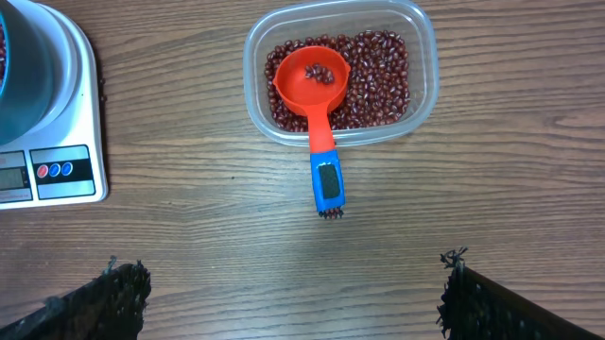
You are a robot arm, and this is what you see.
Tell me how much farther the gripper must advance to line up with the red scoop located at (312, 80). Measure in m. ~0.234 meters
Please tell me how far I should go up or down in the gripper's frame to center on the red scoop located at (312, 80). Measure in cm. 2.5 centimeters up
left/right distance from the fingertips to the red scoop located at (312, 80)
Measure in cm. 1.0 centimeters to the right
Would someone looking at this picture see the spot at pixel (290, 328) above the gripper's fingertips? no
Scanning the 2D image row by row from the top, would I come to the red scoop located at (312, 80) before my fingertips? yes
